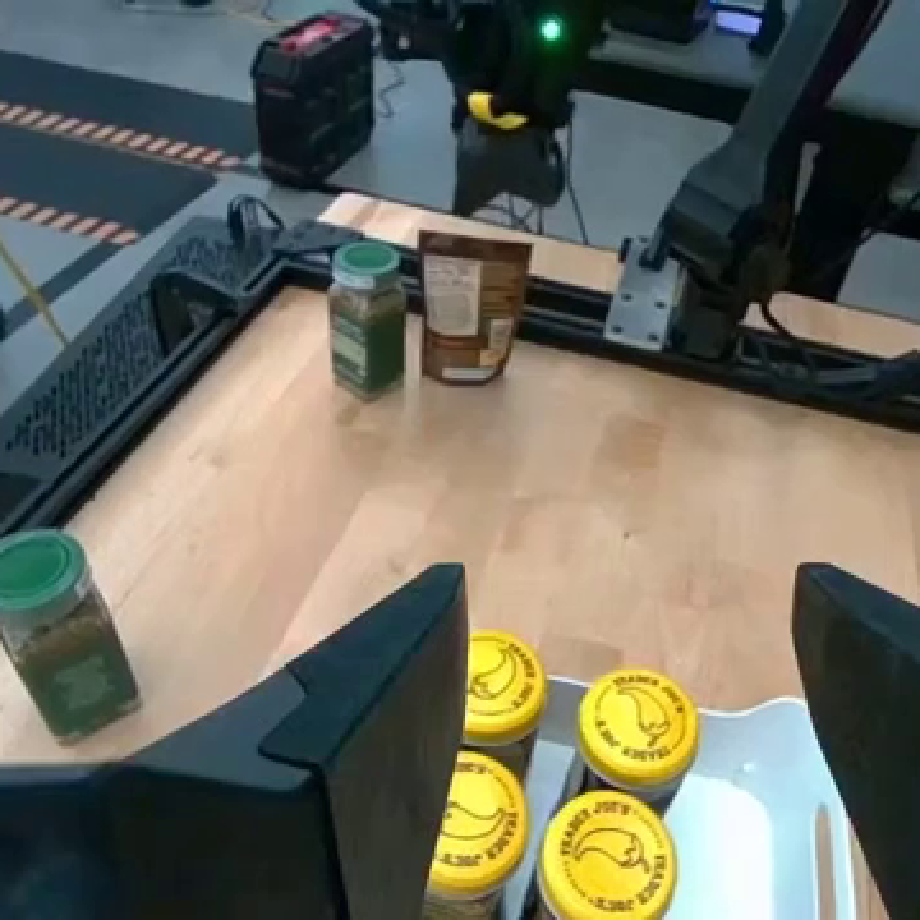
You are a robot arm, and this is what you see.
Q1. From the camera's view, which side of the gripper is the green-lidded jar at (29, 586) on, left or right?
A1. left

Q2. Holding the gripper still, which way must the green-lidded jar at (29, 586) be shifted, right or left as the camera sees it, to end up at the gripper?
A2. right

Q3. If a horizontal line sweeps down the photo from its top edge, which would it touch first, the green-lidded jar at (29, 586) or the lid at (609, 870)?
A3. the green-lidded jar

